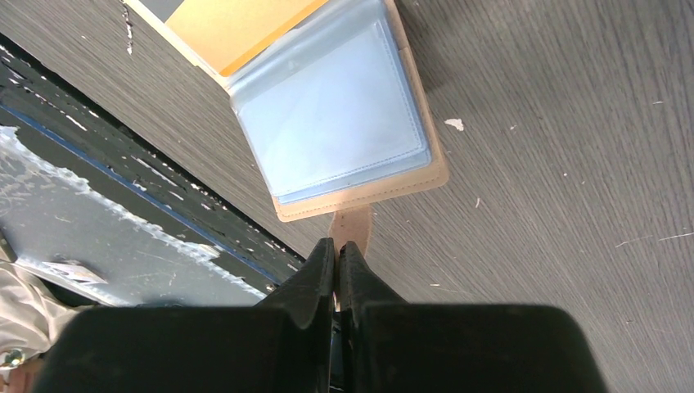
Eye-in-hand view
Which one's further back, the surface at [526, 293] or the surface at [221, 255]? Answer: The surface at [221, 255]
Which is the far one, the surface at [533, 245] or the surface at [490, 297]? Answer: The surface at [490, 297]
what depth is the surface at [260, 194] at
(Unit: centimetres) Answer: Approximately 27.1 cm
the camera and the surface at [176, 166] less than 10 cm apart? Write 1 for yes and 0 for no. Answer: 0
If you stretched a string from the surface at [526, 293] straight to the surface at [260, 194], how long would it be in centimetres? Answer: Approximately 23.6 cm
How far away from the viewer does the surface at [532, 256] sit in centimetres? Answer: Approximately 25.5 cm
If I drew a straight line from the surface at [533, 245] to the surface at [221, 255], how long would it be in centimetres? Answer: Approximately 29.5 cm
